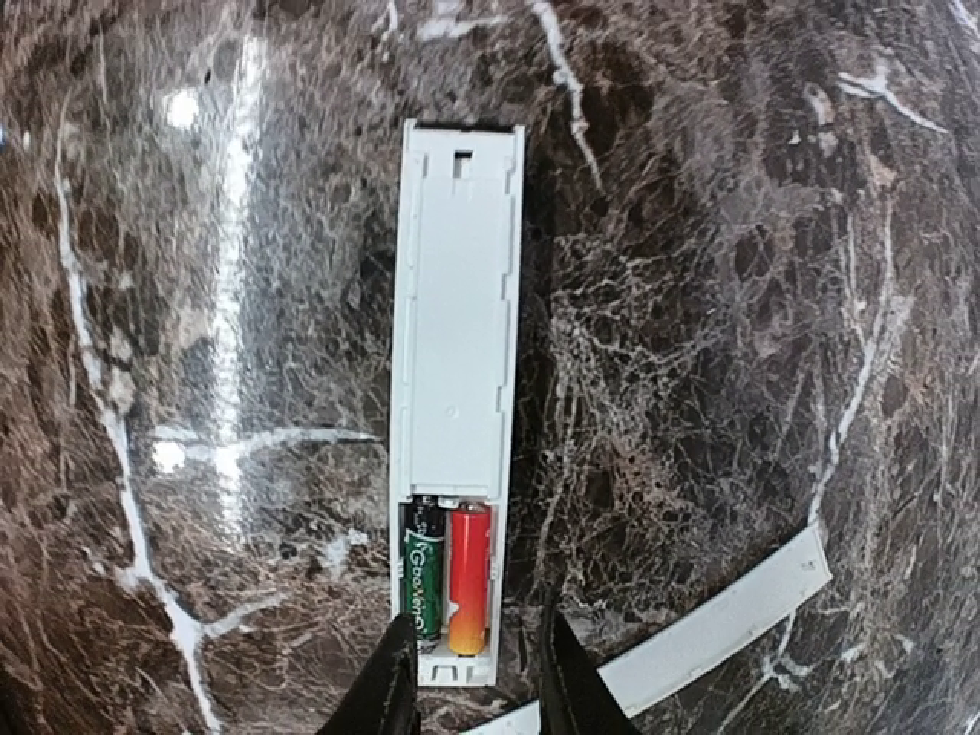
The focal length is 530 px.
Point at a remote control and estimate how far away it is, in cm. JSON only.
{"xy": [455, 336], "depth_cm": 12.0}
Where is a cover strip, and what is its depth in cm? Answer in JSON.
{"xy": [718, 628], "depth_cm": 15.4}
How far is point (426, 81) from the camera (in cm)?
13.8
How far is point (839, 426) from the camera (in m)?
0.154
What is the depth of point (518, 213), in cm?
12.0
